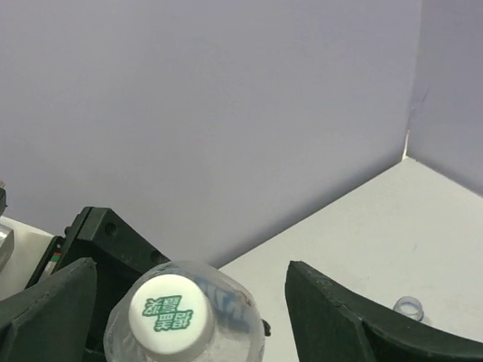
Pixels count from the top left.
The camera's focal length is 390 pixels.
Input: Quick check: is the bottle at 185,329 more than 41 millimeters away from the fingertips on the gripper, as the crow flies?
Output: no
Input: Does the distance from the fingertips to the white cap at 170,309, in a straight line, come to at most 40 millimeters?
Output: yes
